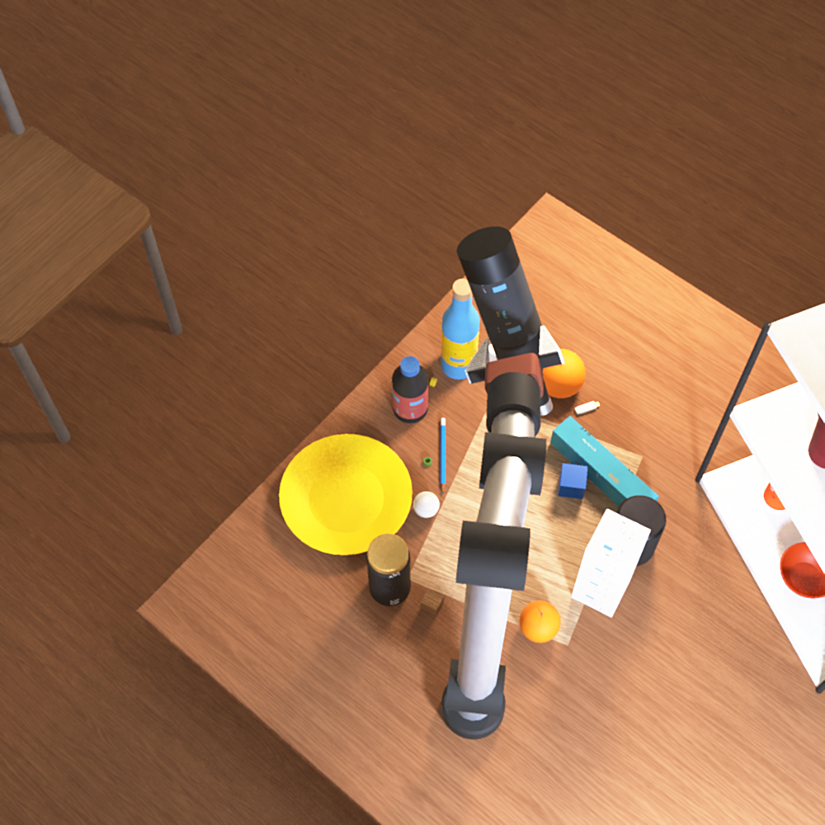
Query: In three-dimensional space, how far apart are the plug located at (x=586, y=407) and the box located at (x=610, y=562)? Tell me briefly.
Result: Looks like 0.39 meters.
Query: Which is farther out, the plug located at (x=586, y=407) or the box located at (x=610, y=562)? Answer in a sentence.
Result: It would be the plug.
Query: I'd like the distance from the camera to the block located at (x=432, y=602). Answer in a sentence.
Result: I'd say 1.91 meters.
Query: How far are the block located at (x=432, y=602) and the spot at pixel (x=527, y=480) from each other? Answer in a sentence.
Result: My estimate is 0.45 meters.
